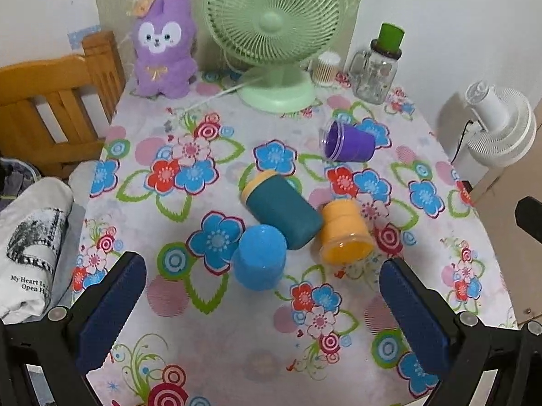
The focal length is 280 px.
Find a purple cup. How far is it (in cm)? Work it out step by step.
Position in the image: (349, 141)
Opposite edges: (344, 163), (354, 125)
Size in pixels = sqrt((354 - 344)**2 + (163 - 125)**2) = 39 px
Physical size ~ 6.6 cm
Distance = focal length * physical size / size in pixels = 280 * 6.6 / 39 = 47.4 cm
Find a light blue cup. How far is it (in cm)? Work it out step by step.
Position in the image: (259, 263)
Opposite edges: (237, 248), (284, 267)
Size in pixels = sqrt((284 - 237)**2 + (267 - 248)**2) = 51 px
Physical size ~ 5.7 cm
Distance = focal length * physical size / size in pixels = 280 * 5.7 / 51 = 31.3 cm
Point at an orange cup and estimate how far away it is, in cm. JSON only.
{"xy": [345, 231], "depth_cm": 33.5}
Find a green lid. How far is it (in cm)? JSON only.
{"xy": [390, 37], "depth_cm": 49.1}
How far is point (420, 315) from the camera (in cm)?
7.2
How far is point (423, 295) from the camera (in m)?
0.077
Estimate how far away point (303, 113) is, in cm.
57.0
